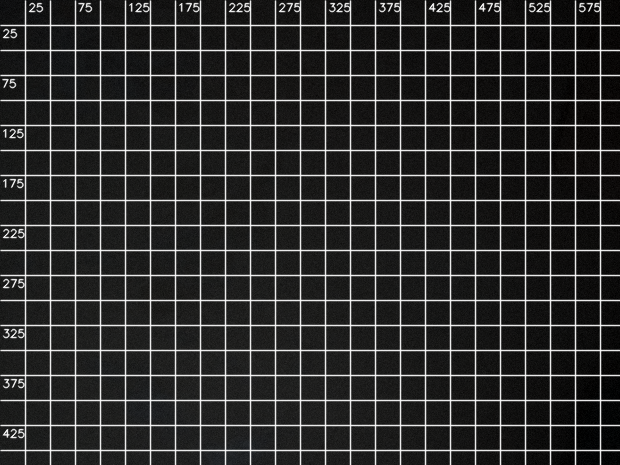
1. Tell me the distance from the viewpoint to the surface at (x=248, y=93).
20 centimetres
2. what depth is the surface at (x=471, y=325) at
22 centimetres
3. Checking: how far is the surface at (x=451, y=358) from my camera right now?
21 centimetres
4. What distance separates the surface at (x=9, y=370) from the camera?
16 centimetres
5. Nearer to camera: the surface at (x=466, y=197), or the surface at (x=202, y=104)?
the surface at (x=202, y=104)
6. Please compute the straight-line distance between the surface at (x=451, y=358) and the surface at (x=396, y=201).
7 centimetres
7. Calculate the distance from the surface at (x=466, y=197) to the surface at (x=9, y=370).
20 centimetres
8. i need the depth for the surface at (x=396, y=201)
21 centimetres
